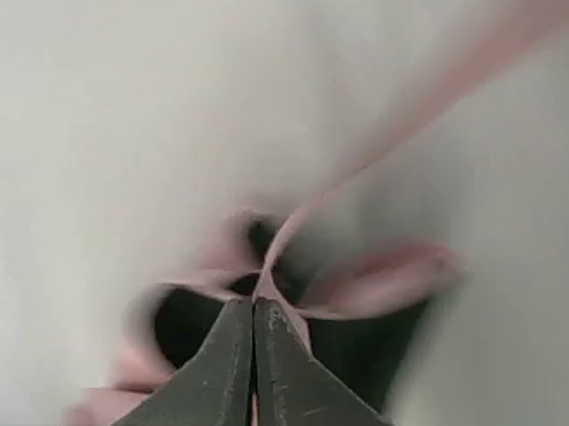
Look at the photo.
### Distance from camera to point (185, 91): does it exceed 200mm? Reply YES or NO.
YES

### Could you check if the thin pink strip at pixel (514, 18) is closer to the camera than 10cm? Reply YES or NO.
NO

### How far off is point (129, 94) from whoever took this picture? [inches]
12.2in

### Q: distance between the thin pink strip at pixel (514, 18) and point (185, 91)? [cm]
13.9cm

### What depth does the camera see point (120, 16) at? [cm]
30.7cm

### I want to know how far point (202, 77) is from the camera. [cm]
27.6cm

